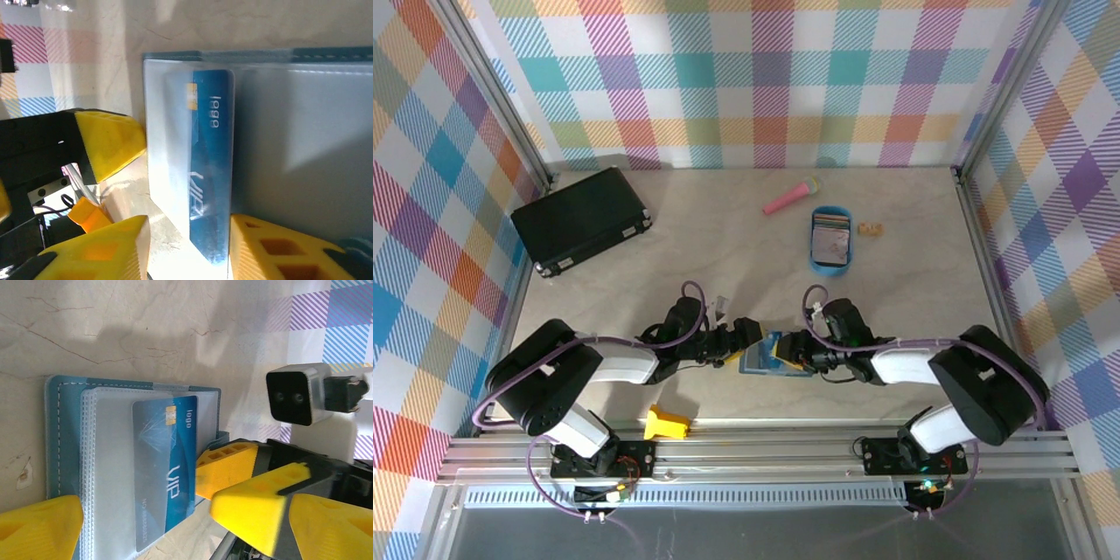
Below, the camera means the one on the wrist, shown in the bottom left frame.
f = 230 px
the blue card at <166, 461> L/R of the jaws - Left.
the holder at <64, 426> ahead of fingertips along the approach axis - 1.0cm.
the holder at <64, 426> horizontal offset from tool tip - Left: 4.6cm.
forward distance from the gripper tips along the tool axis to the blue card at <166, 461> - 4.4cm.
